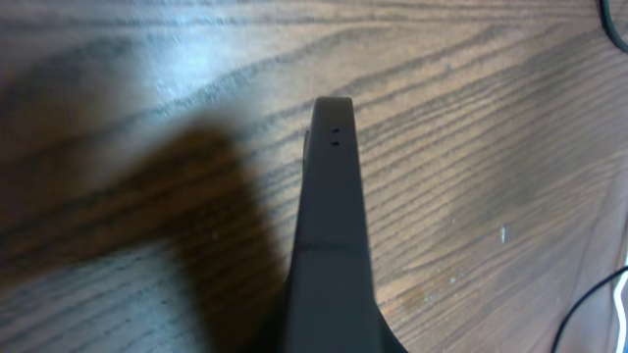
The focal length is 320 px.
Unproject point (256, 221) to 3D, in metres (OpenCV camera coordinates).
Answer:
(-0.022, 0.016, 0.118)

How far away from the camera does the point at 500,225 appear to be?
220 mm

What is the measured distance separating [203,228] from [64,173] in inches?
1.65

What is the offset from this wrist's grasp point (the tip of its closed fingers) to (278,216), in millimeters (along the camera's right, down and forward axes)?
(-13, -19, 27)

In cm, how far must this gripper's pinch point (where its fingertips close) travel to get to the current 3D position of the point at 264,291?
3.8

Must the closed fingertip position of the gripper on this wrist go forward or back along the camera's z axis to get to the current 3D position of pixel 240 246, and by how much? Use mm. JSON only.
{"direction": "forward", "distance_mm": 21}

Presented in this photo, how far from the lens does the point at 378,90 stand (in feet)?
0.449

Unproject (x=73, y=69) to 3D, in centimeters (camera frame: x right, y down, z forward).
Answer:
(-6.2, -2.8, 8.1)

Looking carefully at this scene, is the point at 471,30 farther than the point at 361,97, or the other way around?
the point at 471,30

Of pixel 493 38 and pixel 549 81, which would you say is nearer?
pixel 493 38

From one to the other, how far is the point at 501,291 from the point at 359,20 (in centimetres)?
22.8

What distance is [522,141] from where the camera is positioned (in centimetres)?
21.4

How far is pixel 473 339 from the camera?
0.233 meters

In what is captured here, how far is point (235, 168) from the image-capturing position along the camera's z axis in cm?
11.0

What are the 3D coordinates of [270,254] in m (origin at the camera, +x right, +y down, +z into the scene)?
(-0.017, 0.030, 0.124)

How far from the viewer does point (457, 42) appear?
0.158 m

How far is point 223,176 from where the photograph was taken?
0.354ft

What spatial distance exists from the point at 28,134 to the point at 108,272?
43 mm

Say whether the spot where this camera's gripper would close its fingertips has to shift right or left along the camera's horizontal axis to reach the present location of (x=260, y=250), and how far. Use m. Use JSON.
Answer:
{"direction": "left", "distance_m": 0.020}

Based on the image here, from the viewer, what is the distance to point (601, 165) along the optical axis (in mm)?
305

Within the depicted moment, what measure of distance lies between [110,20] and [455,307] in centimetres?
23.2

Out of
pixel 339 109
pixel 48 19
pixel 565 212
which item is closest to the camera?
pixel 48 19

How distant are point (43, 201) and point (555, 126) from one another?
299 mm

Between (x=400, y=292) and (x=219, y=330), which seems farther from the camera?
(x=400, y=292)

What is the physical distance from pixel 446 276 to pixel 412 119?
10.5cm

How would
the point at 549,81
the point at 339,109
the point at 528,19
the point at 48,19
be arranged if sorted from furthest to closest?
the point at 549,81 > the point at 528,19 > the point at 339,109 > the point at 48,19

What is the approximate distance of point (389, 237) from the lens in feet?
0.524
